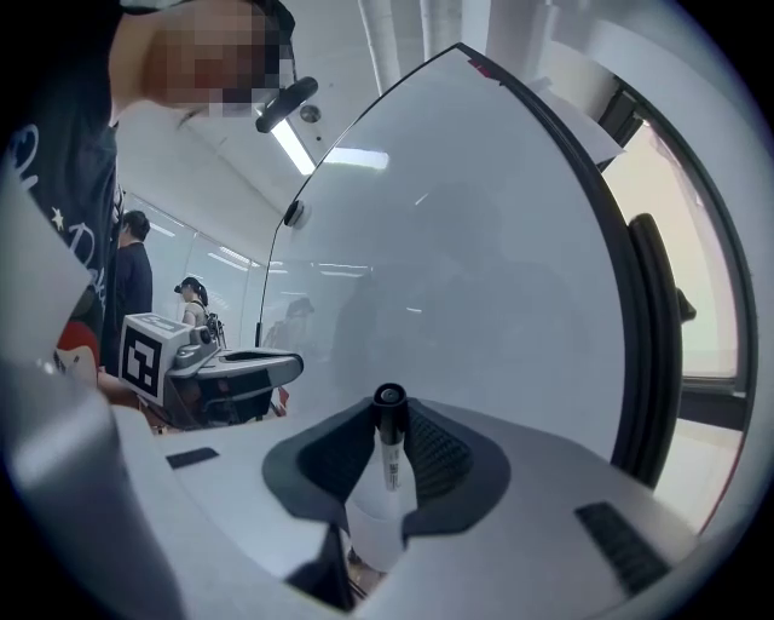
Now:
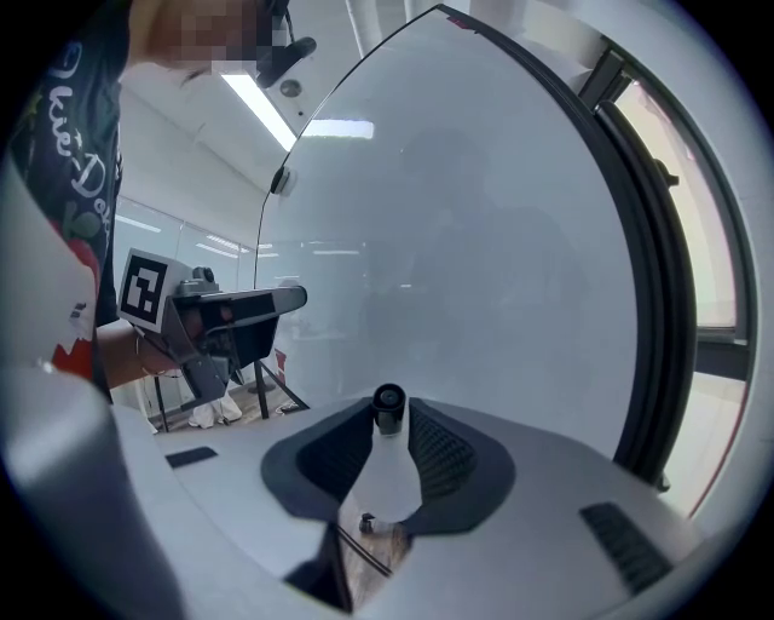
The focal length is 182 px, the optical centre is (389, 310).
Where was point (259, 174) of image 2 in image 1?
[275, 195]
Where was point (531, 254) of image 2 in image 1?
[539, 378]
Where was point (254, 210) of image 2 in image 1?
[267, 231]
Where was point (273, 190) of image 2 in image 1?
[287, 222]
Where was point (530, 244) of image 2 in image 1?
[540, 367]
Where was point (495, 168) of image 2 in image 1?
[516, 269]
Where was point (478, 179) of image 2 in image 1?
[495, 279]
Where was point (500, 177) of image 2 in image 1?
[520, 281]
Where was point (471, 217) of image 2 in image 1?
[482, 322]
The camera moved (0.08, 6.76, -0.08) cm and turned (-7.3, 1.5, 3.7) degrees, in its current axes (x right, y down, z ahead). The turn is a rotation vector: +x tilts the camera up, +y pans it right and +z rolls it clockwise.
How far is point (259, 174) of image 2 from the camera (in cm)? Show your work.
Match in image 1: (275, 195)
Lens distortion: too large to triangulate
Depth by eye ~ 222.7 cm
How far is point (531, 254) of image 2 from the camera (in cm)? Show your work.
Match in image 1: (539, 378)
Lens distortion: too large to triangulate
Depth by eye ~ 11.0 cm
